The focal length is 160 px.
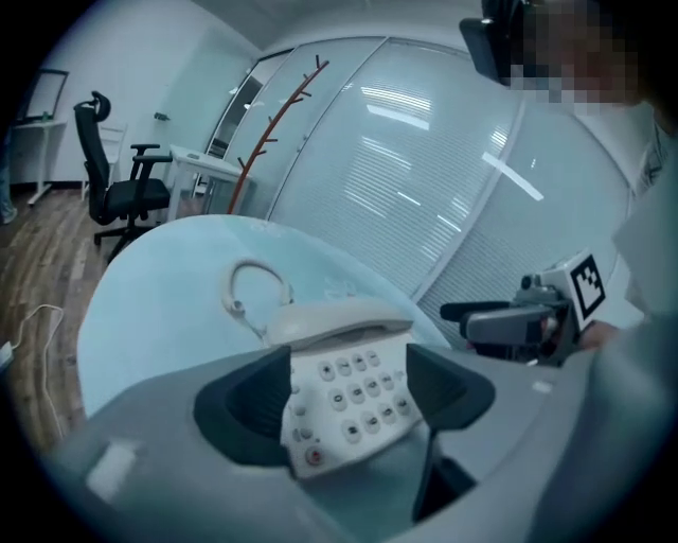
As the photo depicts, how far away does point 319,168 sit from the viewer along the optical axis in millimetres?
890

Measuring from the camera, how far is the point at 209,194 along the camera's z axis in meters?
1.36

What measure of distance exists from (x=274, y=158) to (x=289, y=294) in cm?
124.0

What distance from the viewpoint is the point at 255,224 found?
459 mm

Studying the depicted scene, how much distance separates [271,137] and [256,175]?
0.34 meters

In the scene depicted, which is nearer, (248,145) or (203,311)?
(203,311)

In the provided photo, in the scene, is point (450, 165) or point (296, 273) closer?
point (296, 273)

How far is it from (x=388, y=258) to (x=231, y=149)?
1909 millimetres

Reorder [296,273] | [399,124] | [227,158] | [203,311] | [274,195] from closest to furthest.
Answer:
[203,311] < [296,273] < [399,124] < [274,195] < [227,158]

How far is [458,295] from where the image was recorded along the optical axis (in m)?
0.70

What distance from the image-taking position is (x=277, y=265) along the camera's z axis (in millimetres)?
330

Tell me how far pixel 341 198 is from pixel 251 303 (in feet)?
2.65

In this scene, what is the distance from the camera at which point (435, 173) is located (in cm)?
66.2

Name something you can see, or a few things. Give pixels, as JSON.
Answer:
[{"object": "cord", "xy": [229, 286]}]

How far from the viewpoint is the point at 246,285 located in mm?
224

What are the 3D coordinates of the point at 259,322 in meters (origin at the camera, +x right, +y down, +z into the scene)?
(-0.105, 0.067, 0.181)

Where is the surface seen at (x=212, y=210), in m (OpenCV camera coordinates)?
(-1.451, -0.656, 1.426)

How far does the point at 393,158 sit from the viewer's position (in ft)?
2.39
